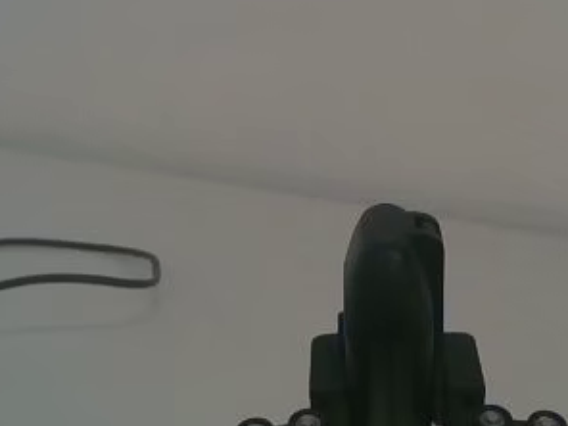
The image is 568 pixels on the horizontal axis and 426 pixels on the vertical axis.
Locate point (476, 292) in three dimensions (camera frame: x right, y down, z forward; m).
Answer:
(0.126, 0.052, 0.489)

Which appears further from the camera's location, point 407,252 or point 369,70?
point 369,70

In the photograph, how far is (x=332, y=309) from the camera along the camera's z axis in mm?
480

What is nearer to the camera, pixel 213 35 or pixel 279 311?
pixel 279 311

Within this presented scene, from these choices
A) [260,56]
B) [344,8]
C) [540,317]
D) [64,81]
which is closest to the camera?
[540,317]

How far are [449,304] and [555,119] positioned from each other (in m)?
0.163

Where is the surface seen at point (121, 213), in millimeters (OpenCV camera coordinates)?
(-128, 1, 621)

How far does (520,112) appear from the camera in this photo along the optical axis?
1.772ft

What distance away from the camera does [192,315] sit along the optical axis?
1.587ft

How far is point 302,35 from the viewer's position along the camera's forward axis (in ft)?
1.929

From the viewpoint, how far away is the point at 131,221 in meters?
0.606

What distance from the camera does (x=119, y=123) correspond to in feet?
2.308

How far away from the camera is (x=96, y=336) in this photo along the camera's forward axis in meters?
0.468

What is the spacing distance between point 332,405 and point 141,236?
17.46 inches

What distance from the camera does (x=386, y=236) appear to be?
151 mm

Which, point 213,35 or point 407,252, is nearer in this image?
point 407,252

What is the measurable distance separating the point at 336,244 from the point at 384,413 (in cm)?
40.4

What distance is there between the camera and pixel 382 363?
15.3cm

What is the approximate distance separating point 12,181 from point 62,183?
46mm

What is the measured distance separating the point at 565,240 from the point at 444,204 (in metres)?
0.100

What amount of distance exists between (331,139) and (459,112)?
110 mm

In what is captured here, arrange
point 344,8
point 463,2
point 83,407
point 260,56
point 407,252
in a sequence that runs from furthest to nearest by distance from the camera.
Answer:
point 260,56 > point 344,8 > point 463,2 > point 83,407 > point 407,252

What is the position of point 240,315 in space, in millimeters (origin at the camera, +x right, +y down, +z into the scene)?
(-26, 64, 481)
